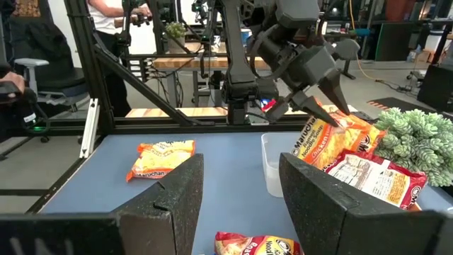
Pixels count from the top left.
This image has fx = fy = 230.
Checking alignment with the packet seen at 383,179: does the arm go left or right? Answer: Right
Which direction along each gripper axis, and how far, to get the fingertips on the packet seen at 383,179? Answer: Right 19.2 centimetres, down 11.0 centimetres and forward 15.4 centimetres
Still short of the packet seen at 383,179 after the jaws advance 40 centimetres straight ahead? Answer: No
